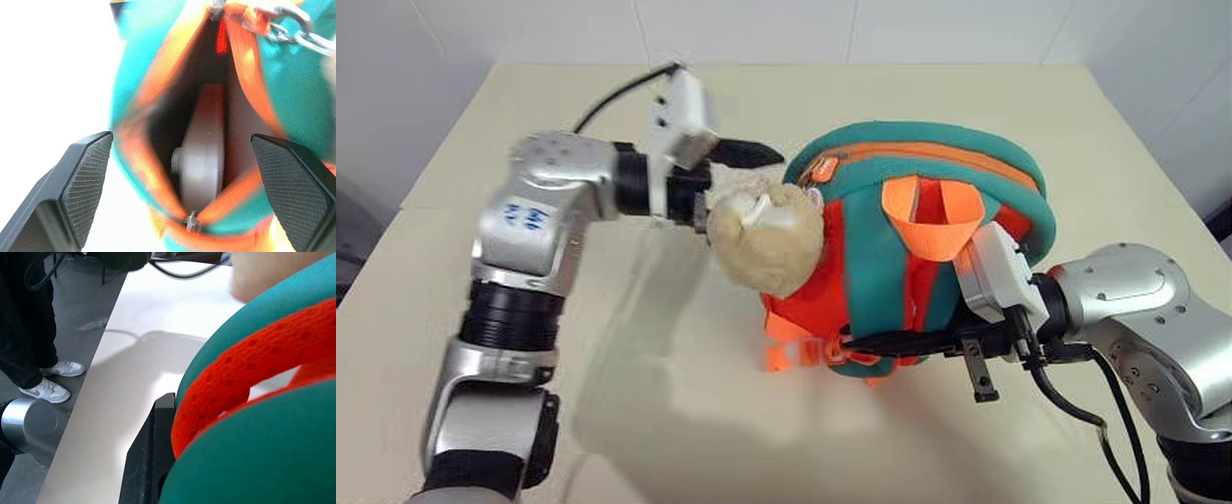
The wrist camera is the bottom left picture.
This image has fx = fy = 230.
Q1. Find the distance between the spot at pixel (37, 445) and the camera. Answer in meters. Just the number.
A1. 0.331

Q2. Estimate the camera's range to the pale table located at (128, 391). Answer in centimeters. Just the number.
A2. 29.2

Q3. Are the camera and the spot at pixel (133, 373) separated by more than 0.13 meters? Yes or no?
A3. Yes

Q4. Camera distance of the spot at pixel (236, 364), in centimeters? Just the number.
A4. 6.0

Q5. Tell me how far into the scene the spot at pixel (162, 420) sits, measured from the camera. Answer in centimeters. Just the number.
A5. 7.1

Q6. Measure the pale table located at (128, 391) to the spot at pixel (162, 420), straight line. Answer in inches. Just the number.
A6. 8.9

